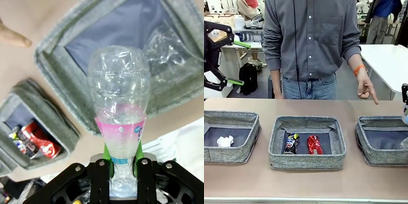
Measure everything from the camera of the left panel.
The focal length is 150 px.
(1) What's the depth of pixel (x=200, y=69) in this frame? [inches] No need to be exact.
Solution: 10 in
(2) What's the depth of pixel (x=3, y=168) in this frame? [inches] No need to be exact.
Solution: 27 in
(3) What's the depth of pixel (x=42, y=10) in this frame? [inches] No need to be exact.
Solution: 11 in
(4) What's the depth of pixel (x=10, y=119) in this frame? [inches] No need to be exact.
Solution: 19 in
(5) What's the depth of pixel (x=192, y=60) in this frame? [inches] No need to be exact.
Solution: 10 in
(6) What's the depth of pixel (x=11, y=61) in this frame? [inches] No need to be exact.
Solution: 14 in
